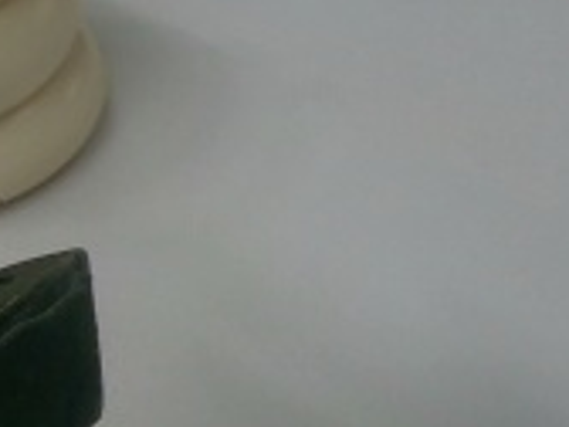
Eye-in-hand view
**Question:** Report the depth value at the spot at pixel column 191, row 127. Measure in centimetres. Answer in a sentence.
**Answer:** The z-distance from the camera to the spot at pixel column 191, row 127 is 27.7 centimetres.

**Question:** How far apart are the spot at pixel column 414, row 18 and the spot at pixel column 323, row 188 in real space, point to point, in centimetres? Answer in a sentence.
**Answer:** The estimated distance from the spot at pixel column 323, row 188 to the spot at pixel column 414, row 18 is 10.5 centimetres.

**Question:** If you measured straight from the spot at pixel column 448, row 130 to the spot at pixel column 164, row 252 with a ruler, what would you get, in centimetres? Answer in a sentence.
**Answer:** Between the spot at pixel column 448, row 130 and the spot at pixel column 164, row 252, the distance is 11.1 centimetres.

